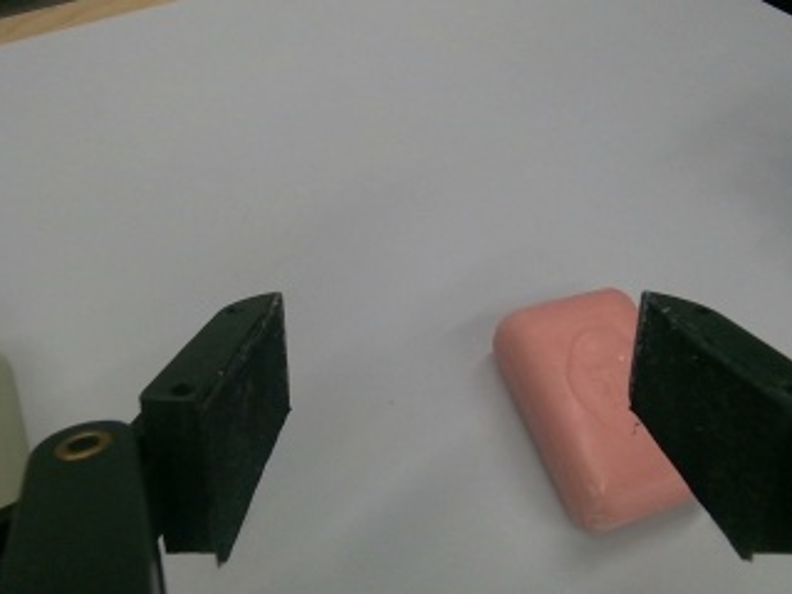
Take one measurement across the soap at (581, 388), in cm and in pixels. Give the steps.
Actual size ≈ 7.5 cm
Edges: (557, 301), (621, 525)
Size in the image = √((621 − 557)² + (525 − 301)²) = 233 px
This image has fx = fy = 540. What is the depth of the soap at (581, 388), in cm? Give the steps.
Depth = focal length × actual size / size in the image = 540 × 7.5 / 233 = 17.4 cm
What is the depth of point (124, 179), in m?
0.25
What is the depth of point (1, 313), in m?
0.21
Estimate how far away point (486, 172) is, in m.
0.27
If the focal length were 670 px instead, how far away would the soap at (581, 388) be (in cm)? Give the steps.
Depth = focal length × actual size / size in the image = 670 × 7.5 / 233 = 21.6 cm
